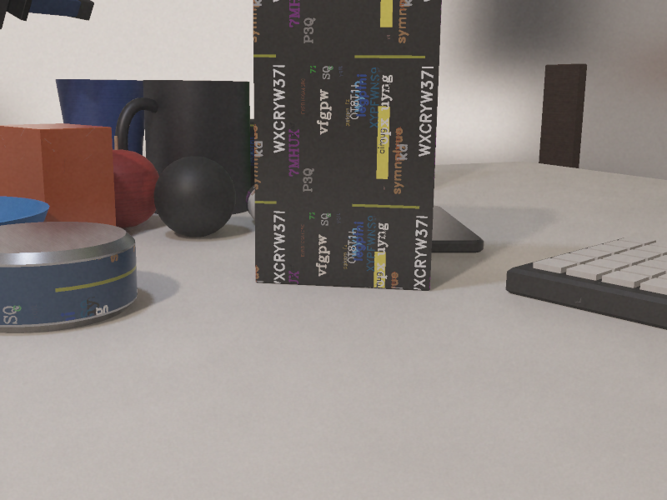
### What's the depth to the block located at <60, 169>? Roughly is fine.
around 48cm

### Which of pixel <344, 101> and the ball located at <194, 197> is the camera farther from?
the ball located at <194, 197>

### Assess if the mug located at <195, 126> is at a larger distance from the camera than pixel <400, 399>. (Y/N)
Y

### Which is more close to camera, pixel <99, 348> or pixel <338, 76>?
pixel <99, 348>

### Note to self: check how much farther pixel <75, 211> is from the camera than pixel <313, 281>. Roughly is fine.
around 8cm

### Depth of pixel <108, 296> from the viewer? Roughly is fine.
around 34cm

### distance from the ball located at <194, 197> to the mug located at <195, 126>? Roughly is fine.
around 12cm

